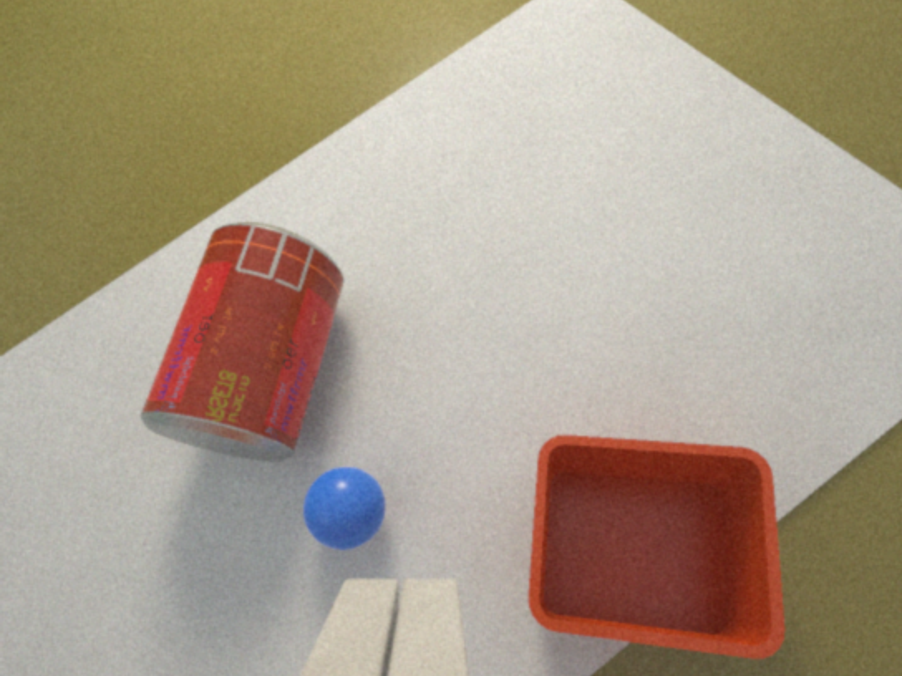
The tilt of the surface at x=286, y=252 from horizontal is 37°.
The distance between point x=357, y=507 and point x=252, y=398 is 0.070m.
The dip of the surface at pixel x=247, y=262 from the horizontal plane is 13°.
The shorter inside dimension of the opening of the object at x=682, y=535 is 0.066m.
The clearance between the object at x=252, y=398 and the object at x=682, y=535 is 0.123m.
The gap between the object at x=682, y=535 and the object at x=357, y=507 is 0.075m.
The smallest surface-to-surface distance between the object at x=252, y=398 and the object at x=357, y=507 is 0.020m.
